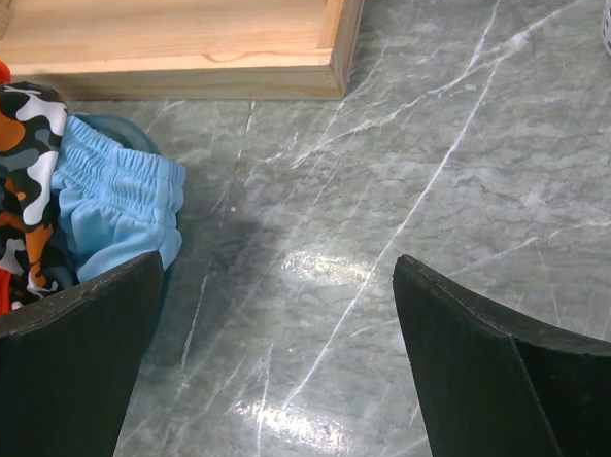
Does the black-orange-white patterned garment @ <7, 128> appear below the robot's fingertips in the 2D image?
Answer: no
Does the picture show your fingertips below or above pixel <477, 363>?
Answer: above
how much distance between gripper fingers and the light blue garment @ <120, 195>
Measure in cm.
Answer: 17.6 cm
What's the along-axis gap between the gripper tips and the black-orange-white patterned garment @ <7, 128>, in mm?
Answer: 162 mm
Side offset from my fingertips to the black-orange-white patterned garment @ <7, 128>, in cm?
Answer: left 21.0 cm
